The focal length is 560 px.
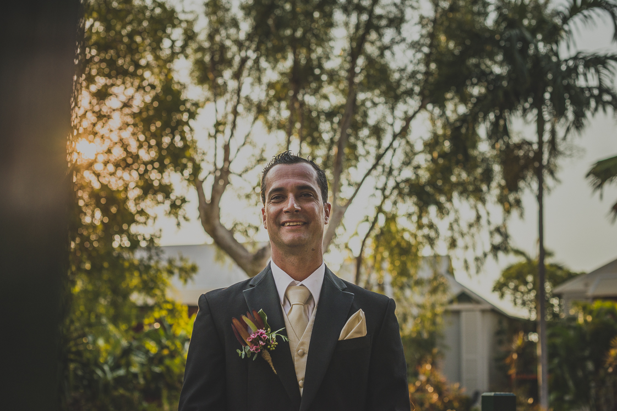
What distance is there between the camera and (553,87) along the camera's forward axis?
517 inches

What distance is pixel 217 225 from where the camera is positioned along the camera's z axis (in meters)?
12.2

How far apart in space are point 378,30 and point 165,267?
23.5 ft

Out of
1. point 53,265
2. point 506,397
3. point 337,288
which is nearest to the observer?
point 53,265

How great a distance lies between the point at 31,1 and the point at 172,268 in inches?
417

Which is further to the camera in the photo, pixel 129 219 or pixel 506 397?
pixel 129 219

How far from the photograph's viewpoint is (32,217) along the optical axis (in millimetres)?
511

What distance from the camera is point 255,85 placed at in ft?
42.9

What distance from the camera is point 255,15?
39.9ft

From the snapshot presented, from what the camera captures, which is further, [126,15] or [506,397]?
[126,15]

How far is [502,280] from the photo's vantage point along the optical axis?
115ft

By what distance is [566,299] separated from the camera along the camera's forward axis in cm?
2278

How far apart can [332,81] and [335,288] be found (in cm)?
1163

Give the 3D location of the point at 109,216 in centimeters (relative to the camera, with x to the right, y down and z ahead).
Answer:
(-323, 18, 914)

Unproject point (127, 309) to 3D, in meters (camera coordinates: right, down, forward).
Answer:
(-3.28, 1.88, 10.21)

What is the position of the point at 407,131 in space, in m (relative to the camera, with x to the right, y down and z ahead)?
(2.47, -1.86, 14.06)

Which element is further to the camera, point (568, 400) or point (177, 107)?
point (568, 400)

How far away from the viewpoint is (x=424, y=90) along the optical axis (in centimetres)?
1351

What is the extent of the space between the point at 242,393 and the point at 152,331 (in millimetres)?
14296

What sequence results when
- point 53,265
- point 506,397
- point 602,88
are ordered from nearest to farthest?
point 53,265
point 506,397
point 602,88

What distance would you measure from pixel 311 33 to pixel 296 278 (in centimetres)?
1117

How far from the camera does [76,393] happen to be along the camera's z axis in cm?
1198

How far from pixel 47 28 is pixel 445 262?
28.0 m
